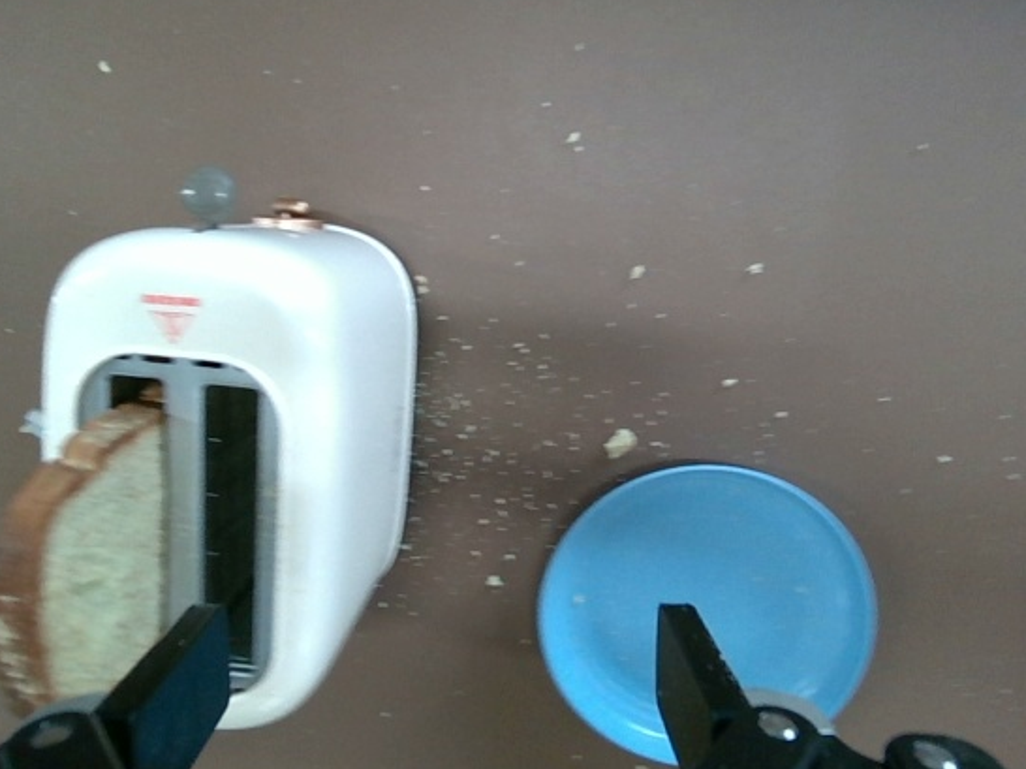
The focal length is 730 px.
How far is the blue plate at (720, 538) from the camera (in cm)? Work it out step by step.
True size ≈ 19.8 cm
Opposite edges: (544, 650), (864, 560)
Size in the image = √((864 - 544)² + (650 - 560)²) = 332 px
Depth = focal length × true size / size in the image = 730 × 19.8 / 332 = 43.5 cm
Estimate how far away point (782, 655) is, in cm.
45.4
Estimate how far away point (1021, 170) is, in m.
0.40
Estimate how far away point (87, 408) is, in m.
0.30
